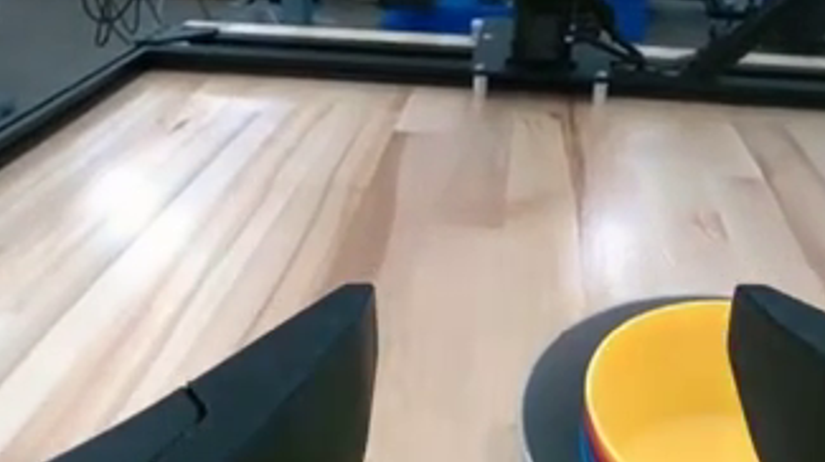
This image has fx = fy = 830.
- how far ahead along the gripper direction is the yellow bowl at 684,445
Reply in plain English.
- Something like 14.0 cm.
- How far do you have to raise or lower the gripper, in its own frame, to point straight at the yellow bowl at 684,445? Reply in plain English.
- Moving 12.6 cm down aligns it.
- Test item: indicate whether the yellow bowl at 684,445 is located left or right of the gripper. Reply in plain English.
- Looks like right.
